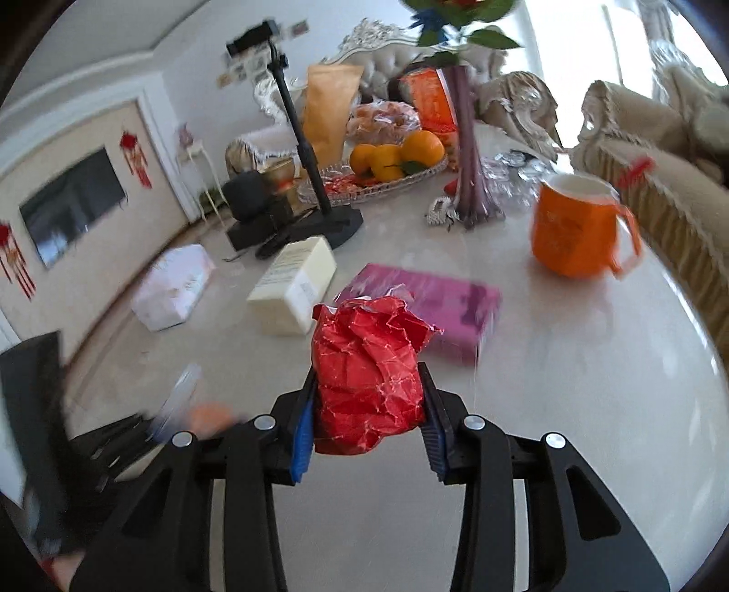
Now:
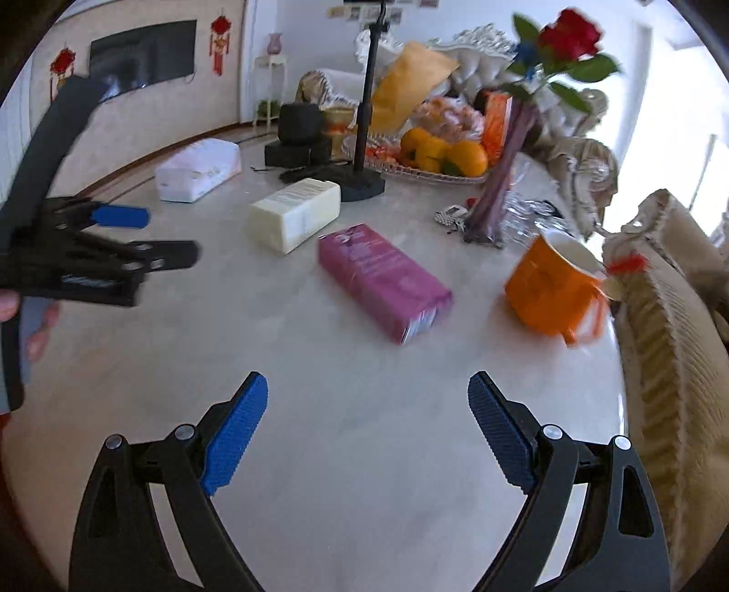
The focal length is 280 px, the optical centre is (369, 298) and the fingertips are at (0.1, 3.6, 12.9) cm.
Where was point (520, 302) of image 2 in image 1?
[555, 259]
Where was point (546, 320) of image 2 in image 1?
[588, 263]
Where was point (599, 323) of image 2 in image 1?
[636, 240]
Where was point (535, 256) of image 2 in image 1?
[549, 209]
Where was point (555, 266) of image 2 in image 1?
[573, 209]
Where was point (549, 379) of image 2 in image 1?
[617, 316]
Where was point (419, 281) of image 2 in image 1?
[459, 293]
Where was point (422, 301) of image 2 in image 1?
[476, 312]
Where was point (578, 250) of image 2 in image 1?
[583, 182]
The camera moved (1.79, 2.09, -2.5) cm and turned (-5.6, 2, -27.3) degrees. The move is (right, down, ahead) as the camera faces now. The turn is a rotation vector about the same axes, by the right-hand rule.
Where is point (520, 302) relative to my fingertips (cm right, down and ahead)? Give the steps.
Same point in image 1: (555, 259)
Lens distortion: too large to triangulate
Depth by eye ≈ 23.4 cm
Right of the camera ≈ 14.1 cm
Down from the camera ≈ 0.3 cm
From the fingertips = (right, down, depth) - fingertips = (14.1, 0.3, 23.4) - (0.1, 3.6, 12.9) = (14.0, -3.3, 10.5) cm
If I closed now, would that point be between the fingertips? no
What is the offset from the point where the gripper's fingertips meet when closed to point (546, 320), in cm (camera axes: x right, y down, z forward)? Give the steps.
Same point in image 1: (588, 263)
Lens distortion: too large to triangulate
Depth by eye ≈ 21.7 cm
Right of the camera ≈ 16.1 cm
Down from the camera ≈ 2.0 cm
From the fingertips = (right, down, depth) - fingertips = (16.1, 2.0, 21.7) - (0.1, 3.6, 12.9) = (16.0, -1.6, 8.8) cm
If I closed now, would that point be between the fingertips? no
